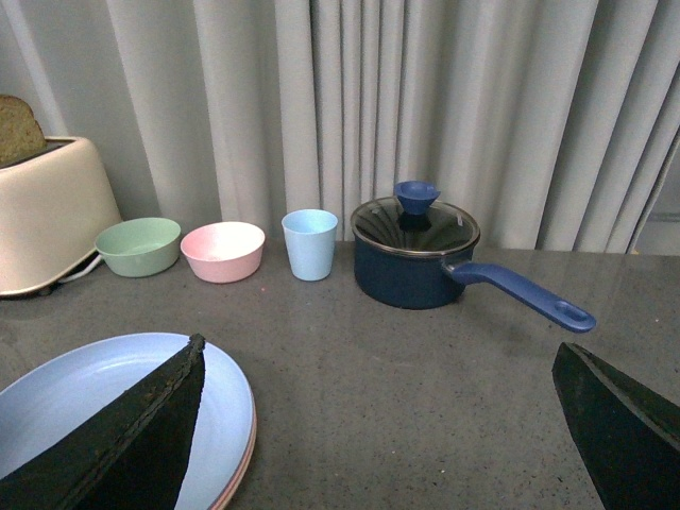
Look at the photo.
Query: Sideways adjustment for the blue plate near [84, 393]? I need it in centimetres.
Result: left 25.7 cm
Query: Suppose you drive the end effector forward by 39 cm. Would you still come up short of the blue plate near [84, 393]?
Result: no
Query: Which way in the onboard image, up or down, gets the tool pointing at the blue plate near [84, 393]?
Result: down
